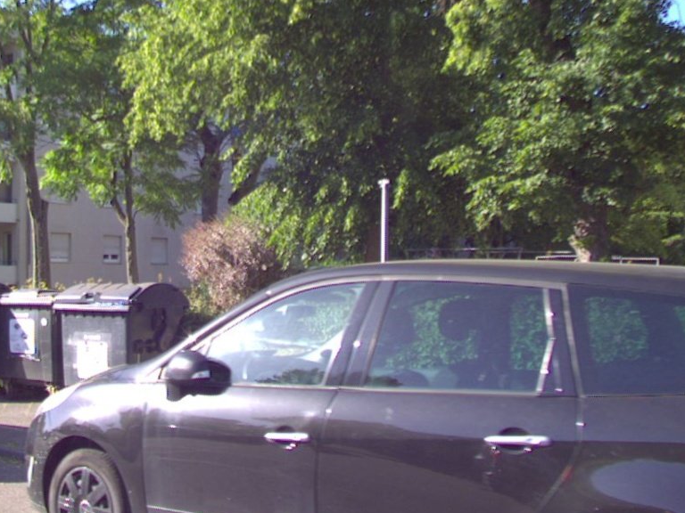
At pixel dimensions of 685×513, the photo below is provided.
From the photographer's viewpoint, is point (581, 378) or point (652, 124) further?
point (652, 124)

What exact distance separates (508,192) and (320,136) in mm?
4532

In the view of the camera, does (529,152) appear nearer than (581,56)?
Yes

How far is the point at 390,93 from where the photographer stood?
47.9 ft

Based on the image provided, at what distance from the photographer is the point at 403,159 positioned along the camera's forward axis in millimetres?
14822

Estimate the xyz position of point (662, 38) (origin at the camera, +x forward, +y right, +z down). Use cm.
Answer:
(1198, 386, -262)

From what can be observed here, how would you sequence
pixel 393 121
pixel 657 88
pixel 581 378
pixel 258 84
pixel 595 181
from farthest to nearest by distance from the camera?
pixel 393 121, pixel 258 84, pixel 595 181, pixel 657 88, pixel 581 378

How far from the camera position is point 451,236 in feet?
55.9

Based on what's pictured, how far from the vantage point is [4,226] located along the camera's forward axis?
126 ft

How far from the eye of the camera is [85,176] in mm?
27327

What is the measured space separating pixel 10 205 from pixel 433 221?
2861 centimetres

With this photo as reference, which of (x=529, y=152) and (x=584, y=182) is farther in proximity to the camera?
(x=584, y=182)

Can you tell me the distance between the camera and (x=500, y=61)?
12.8 m

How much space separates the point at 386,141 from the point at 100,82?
10401 millimetres

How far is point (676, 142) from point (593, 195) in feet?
4.20

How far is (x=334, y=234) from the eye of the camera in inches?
573

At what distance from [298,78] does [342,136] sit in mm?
1306

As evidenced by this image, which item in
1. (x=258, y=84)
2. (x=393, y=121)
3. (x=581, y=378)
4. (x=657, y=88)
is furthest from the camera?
(x=393, y=121)

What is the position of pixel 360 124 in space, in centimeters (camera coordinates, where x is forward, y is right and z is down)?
(1369, 22, -194)

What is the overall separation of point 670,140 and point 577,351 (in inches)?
389

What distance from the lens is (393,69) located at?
15.2 meters

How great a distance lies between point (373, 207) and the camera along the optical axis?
47.4ft

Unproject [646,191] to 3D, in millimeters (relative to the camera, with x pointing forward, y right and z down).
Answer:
(12404, 3811, -816)
